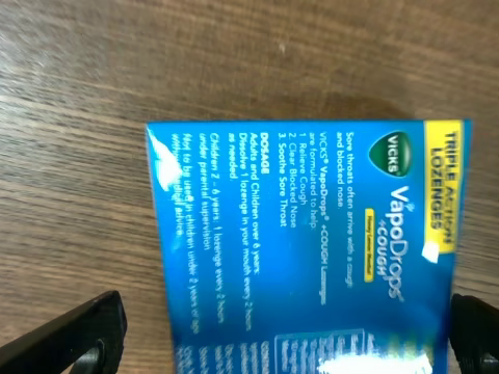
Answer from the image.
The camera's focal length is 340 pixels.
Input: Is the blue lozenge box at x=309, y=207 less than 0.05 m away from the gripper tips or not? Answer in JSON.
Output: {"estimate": true}
